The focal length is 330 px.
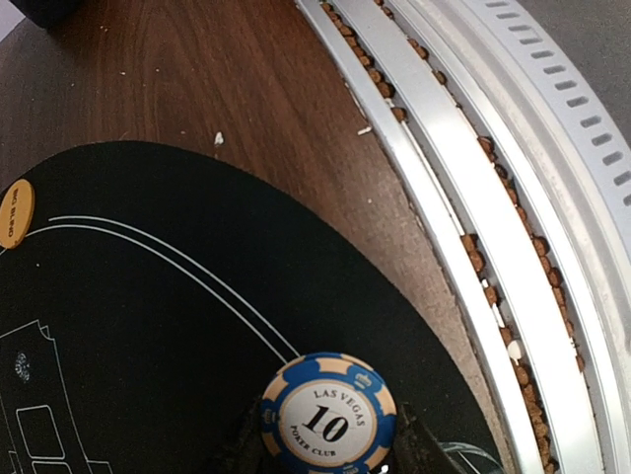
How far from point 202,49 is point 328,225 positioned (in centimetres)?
13.5

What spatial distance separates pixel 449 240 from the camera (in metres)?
0.13

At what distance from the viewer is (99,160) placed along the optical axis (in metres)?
0.15

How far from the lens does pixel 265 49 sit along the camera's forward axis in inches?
6.20

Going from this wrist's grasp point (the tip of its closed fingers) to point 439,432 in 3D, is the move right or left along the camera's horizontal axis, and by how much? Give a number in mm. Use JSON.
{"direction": "right", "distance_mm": 43}

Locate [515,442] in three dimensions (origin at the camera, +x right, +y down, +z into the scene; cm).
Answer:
(7.8, 8.0, 10.4)

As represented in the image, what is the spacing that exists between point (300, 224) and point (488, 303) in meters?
0.08

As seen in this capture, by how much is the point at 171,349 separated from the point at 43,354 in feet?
0.32

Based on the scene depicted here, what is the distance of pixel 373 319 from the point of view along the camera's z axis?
0.12 metres

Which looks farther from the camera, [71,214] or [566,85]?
[71,214]

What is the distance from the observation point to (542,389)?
0.11m

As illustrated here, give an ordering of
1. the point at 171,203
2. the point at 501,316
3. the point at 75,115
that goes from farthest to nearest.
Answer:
the point at 75,115 → the point at 171,203 → the point at 501,316

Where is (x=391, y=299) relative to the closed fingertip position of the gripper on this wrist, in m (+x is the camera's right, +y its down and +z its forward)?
(0.024, -0.033, 0.028)

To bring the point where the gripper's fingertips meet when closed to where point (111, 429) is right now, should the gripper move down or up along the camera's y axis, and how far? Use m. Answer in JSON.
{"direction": "down", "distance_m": 0.037}

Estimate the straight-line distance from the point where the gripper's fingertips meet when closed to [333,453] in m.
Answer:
0.01

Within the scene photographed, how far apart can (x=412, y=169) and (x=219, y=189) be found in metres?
0.08

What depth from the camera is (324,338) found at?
0.400 feet

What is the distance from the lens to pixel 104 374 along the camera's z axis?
0.13 meters

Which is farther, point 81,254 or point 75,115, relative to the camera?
point 75,115

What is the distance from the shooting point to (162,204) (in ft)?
0.47

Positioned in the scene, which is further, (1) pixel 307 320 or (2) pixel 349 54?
(2) pixel 349 54

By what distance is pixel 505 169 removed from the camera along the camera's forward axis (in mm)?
131

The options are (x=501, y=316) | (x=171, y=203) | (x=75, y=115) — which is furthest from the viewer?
(x=75, y=115)

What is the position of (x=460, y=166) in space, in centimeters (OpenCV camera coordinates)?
(5.8, -3.4, 13.1)

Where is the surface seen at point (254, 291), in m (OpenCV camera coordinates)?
(-0.027, 0.018, 0.129)

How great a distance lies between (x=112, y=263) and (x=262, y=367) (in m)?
0.09

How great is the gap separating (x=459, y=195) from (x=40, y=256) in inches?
8.99
